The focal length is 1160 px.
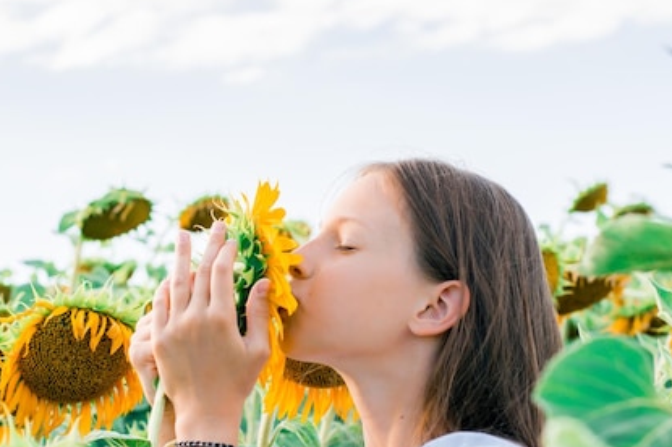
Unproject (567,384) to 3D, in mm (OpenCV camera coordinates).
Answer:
(103, 71, 510)

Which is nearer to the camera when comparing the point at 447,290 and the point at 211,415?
the point at 211,415

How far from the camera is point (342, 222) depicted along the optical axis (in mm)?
1565

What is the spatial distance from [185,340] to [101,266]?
244 centimetres

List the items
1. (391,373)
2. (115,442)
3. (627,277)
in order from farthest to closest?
(627,277) → (391,373) → (115,442)

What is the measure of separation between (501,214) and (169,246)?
157 centimetres

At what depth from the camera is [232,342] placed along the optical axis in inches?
53.2

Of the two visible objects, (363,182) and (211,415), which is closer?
(211,415)

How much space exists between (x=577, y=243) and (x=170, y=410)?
1.83 meters

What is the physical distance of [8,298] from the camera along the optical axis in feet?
11.3

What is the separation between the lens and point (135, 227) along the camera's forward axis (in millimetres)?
2998

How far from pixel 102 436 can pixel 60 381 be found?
45cm

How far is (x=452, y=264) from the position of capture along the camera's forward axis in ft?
5.37

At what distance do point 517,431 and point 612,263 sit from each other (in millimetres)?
1085

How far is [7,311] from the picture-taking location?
1895mm

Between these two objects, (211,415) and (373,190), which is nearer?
(211,415)

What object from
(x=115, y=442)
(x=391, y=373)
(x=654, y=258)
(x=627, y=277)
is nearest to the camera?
(x=654, y=258)

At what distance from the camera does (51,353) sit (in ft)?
4.95

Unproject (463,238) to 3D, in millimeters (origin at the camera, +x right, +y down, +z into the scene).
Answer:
(185, 22, 1671)

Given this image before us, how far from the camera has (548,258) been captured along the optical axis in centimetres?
270

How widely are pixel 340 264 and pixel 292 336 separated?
0.11 meters

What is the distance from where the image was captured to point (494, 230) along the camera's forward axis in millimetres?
1744

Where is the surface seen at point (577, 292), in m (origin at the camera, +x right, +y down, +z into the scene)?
(0.61, 0.17, 2.92)
